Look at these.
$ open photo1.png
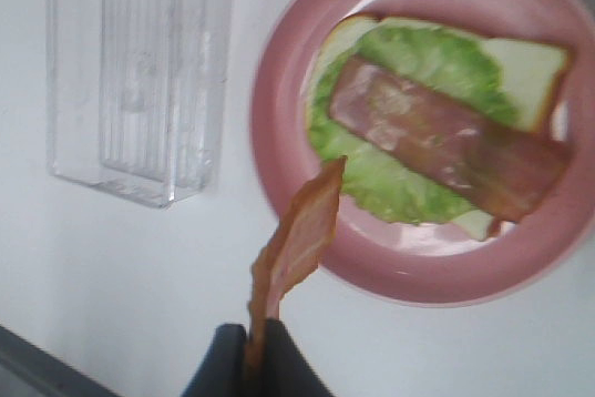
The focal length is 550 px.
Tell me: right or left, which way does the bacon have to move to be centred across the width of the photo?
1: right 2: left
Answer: 2
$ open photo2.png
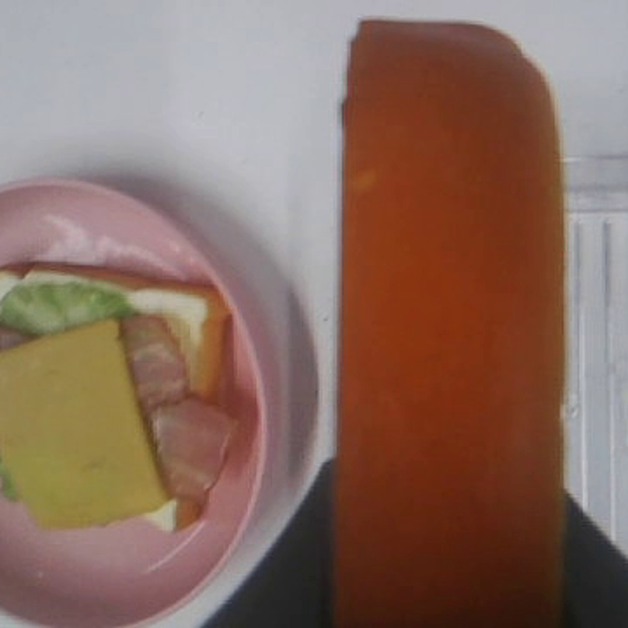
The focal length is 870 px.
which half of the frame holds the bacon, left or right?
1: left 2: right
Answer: 1
